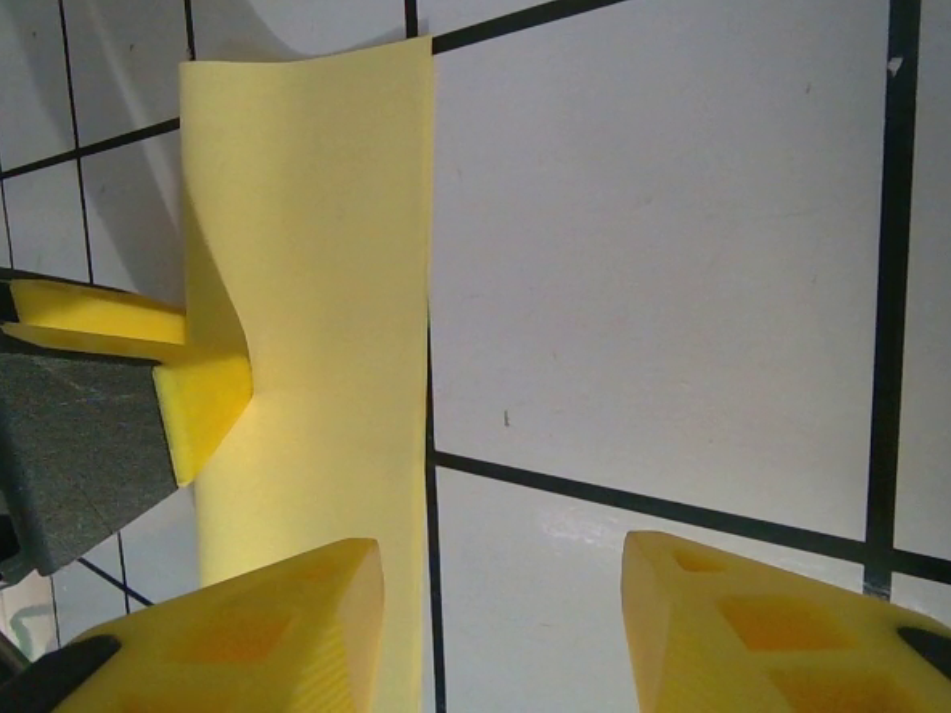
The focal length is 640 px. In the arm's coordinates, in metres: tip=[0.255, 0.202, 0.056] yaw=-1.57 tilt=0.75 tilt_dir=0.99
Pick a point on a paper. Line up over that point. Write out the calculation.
Paper: at (317, 232)
Going straight down, the gripper lands at: (636, 486)
Error right in the image ~ -0.096 m
Error up in the image ~ 0.057 m
Image right, in the arm's axes = (cos(yaw), sin(yaw)) = (cos(-1.57), sin(-1.57)) = (0.001, -1.000)
Image up, in the arm's axes = (-sin(yaw), cos(yaw)) = (1.000, 0.001)
Move = error right * image right + error up * image up = -0.096 * (0.001, -1.000) + 0.057 * (1.000, 0.001) = (0.057, 0.096) m
New position = tip + move = (0.255, 0.202) + (0.057, 0.096) = (0.312, 0.298) m
Distance to move = sqrt(0.057**2 + 0.096**2) = 0.112 m
Already lined up (within 0.02 m)? 0.112 >= 0.02, so no
